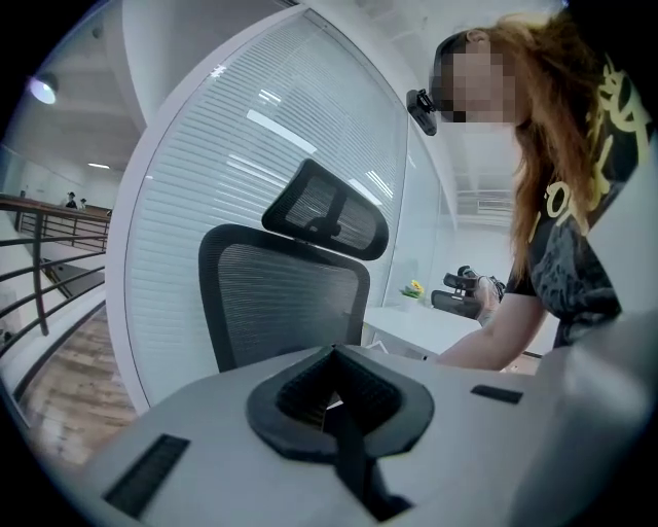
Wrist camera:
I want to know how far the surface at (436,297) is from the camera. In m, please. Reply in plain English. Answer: The depth of the surface at (436,297) is 1.370 meters.
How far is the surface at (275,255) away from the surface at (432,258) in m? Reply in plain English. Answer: The surface at (432,258) lies at a distance from the surface at (275,255) of about 1.778 meters.
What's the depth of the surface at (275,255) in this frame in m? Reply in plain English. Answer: The surface at (275,255) has a depth from the camera of 0.349 meters.
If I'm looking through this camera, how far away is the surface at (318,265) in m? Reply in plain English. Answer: Judging by eye, the surface at (318,265) is 0.442 meters from the camera.
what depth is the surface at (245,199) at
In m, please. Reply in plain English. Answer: The estimated depth of the surface at (245,199) from the camera is 0.364 meters.
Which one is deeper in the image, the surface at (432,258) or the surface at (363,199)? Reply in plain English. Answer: Comparing how far the surface at (363,199) and the surface at (432,258) are from the camera, the farther is the surface at (432,258).
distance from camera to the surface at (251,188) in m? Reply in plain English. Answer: Seen from the camera, the surface at (251,188) lies at a depth of 0.369 meters.
